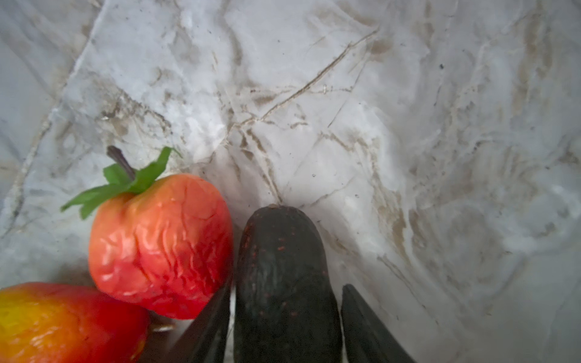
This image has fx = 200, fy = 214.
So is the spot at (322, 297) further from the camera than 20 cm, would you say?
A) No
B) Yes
A) No
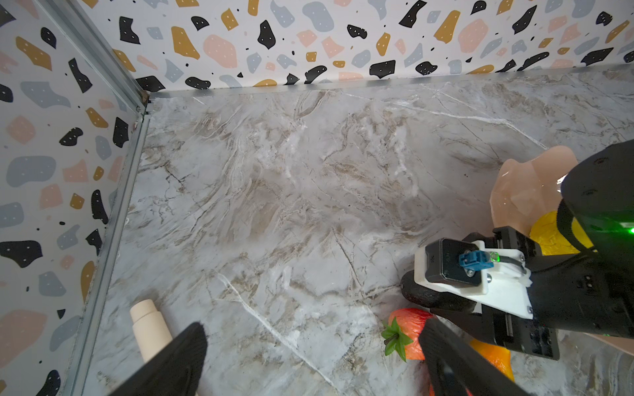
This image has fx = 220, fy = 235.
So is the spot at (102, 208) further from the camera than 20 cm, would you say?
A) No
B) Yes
B) Yes
